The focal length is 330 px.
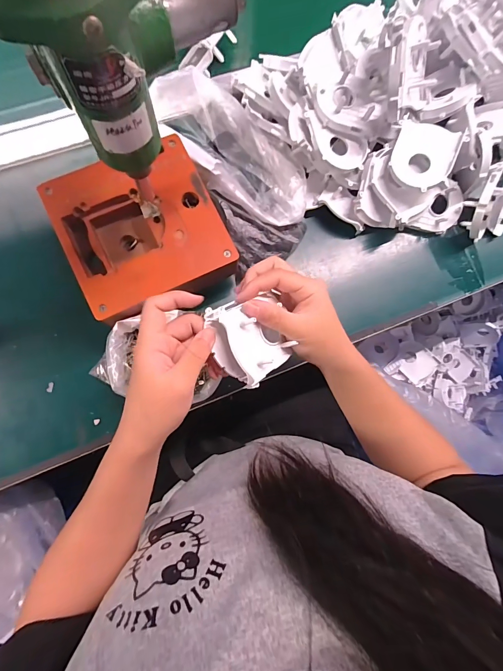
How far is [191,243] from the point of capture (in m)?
0.33

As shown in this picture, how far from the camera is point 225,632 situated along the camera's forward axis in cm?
20.2

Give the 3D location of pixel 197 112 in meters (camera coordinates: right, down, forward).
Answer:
(-0.068, -0.280, 0.411)

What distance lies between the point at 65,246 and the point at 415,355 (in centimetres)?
63.0

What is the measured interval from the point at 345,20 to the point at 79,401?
546mm

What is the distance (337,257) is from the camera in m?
0.41

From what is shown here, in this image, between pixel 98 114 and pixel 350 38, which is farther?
pixel 350 38

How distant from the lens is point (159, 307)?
10.17 inches

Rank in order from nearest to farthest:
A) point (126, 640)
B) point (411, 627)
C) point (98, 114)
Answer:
point (411, 627) → point (98, 114) → point (126, 640)

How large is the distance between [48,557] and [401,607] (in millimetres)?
274

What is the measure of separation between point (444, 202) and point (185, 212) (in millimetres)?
321

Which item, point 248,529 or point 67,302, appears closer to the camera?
point 248,529

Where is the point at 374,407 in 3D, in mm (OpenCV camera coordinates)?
(129, 76, 342)

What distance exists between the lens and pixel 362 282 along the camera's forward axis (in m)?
0.41

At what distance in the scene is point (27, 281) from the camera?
1.233ft

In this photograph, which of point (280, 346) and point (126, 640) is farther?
point (280, 346)

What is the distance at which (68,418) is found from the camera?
35.8 centimetres

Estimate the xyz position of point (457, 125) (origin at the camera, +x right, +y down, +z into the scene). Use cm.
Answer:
(23.6, -24.1, 37.6)

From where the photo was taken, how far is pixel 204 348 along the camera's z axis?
261mm

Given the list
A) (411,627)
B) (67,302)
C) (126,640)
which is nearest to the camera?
(411,627)

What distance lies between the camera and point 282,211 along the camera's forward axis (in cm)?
37.2

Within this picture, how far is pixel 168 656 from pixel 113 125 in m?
0.32

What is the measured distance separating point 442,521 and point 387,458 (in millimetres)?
115
